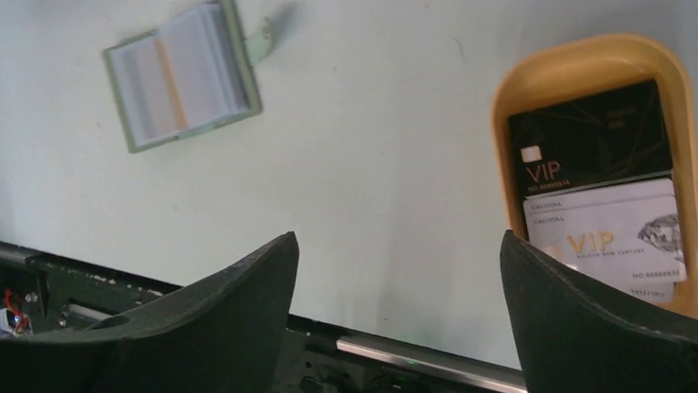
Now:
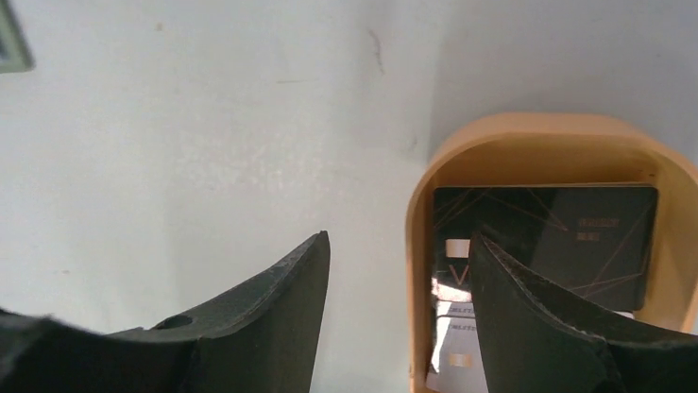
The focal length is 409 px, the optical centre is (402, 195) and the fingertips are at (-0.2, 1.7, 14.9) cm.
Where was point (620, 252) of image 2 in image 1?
[642, 129]
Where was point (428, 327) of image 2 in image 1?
[520, 225]
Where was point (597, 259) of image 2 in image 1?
[628, 138]
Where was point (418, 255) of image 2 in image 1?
[506, 169]
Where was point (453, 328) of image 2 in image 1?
[538, 223]
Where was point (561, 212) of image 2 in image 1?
[593, 111]
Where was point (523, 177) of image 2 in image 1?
[563, 95]
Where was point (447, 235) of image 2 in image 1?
[521, 146]
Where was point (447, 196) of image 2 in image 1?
[515, 120]
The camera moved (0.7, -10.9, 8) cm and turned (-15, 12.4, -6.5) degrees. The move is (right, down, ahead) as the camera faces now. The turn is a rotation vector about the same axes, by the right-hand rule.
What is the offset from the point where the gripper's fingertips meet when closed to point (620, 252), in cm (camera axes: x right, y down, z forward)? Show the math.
Match in image 1: (642, 129)
Lens distortion: small
Without the rotation = (642, 129) rotated by (15, -12.4, 6.5) degrees = (558, 47)
Parallax in y = 47 - 252 = -205 px
Pixels from centre = 47 - 195 = -148 px
Depth = (focal length · move down - pixels from centre · move ahead) / parallax = (409 · (-10.9) - (-148) · 8) / (-205) = (-4458.1 - (-1184)) / (-205) = -3274.1 / (-205) = 16.0 cm
Right of the camera = (x - centre x) · depth / focal length = (620 - 402) · 16.0 / 409 = 8.5 cm
Down from the camera = (y - centre y) · depth / focal length = (252 - 195) · 16.0 / 409 = 2.2 cm
From the fingertips = (right, down, depth) - fingertips = (8.5, 2.2, 16.0) - (-0.2, 1.7, 14.9) = (8.7, 0.5, 1.1) cm
Between the fingers? no
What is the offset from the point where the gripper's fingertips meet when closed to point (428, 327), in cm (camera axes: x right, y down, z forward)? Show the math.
Match in image 1: (520, 225)
Lens distortion: small
Without the rotation = (520, 225) rotated by (15, -12.4, 6.5) degrees = (431, 126)
Parallax in y = 126 - 327 = -201 px
Pixels from centre = 126 - 195 = -69 px
Depth = (focal length · move down - pixels from centre · move ahead) / parallax = (409 · (-10.9) - (-69) · 8) / (-201) = (-4458.1 - (-552)) / (-201) = -3906.1 / (-201) = 19.4 cm
Right of the camera = (x - centre x) · depth / focal length = (428 - 402) · 19.4 / 409 = 1.2 cm
Down from the camera = (y - centre y) · depth / focal length = (327 - 195) · 19.4 / 409 = 6.3 cm
From the fingertips = (right, down, depth) - fingertips = (1.2, 6.3, 19.4) - (-0.2, 1.7, 14.9) = (1.4, 4.6, 4.5) cm
Between the fingers? no
